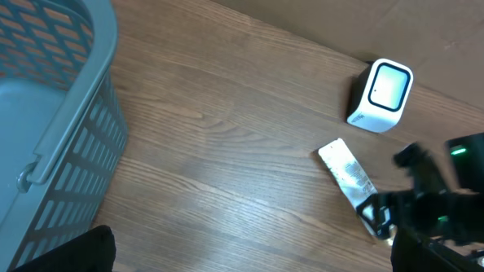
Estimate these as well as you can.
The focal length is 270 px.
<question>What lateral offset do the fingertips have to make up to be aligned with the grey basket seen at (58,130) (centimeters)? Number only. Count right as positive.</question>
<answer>-14.1</answer>
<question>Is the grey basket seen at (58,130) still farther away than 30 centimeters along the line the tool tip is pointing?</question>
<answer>no</answer>
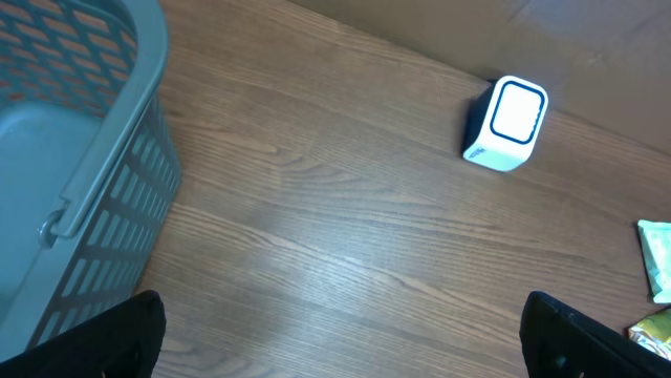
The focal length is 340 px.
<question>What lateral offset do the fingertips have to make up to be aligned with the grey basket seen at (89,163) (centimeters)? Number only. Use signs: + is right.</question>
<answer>-14.2</answer>
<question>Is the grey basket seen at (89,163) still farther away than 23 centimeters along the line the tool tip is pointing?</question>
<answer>no</answer>
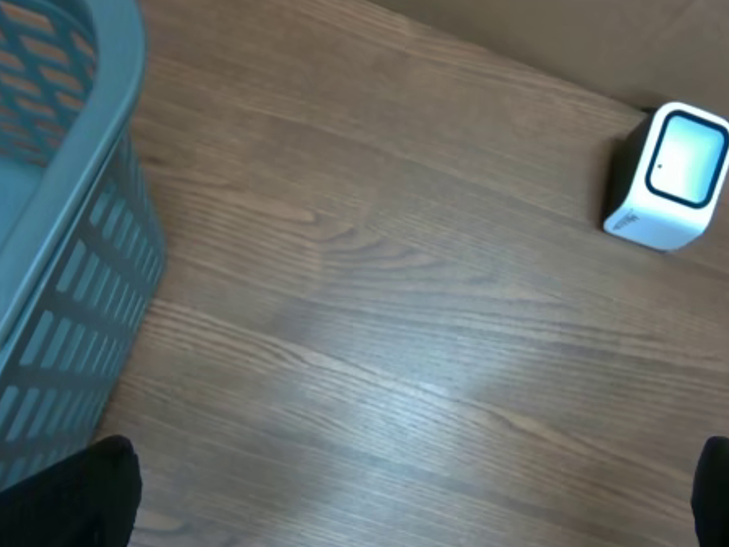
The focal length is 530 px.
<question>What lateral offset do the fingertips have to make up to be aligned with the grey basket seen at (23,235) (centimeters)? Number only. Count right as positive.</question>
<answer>-14.2</answer>
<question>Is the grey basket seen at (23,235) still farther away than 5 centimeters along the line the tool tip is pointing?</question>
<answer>yes</answer>
